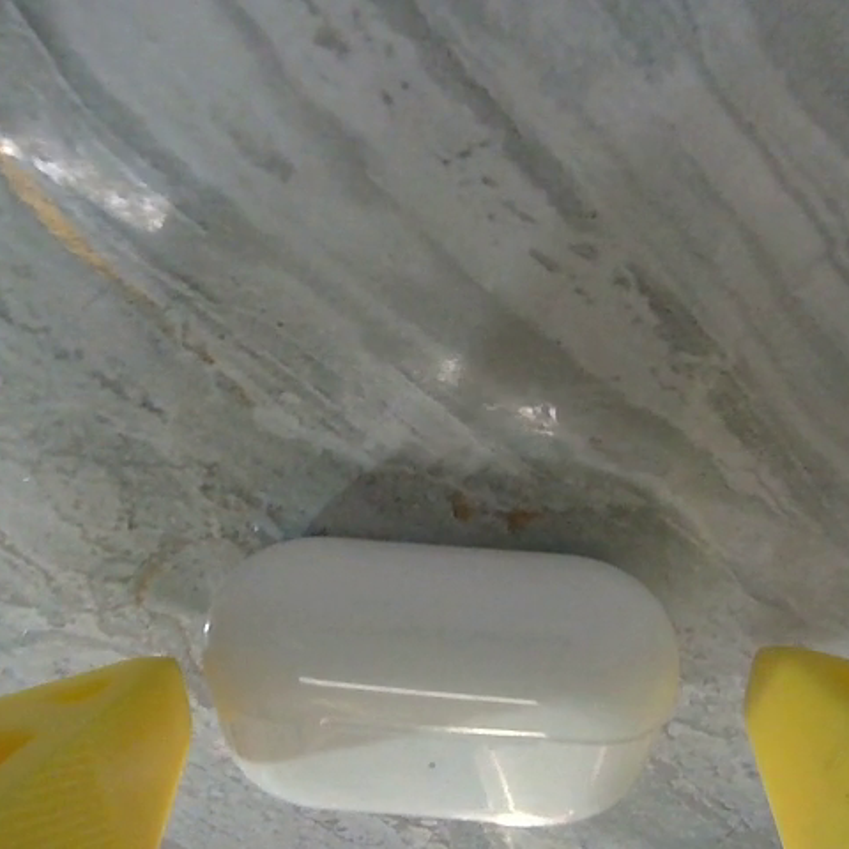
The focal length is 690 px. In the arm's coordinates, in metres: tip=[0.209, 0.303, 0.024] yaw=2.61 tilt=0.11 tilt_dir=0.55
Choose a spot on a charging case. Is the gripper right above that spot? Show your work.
Charging case: at (441, 680)
Spot straight below the gripper: (468, 686)
Gap right in the image ≈ -0.003 m
Gap up in the image ≈ 0.013 m
Image right, in the arm's axes = (cos(yaw), sin(yaw)) = (cos(2.61), sin(2.61)) = (-0.862, 0.507)
Image up, in the arm's axes = (-sin(yaw), cos(yaw)) = (-0.507, -0.862)
Move = gap right × image right + gap up × image up = -0.003 × (-0.862, 0.507) + 0.013 × (-0.507, -0.862) = (-0.004, -0.013) m
New position = tip + move = (0.209, 0.303) + (-0.004, -0.013) = (0.205, 0.290) m
Distance to move = √((-0.004)² + (-0.013)²) = 0.014 m
Lined up (within 0.02 m)? 0.014 < 0.02, so yes
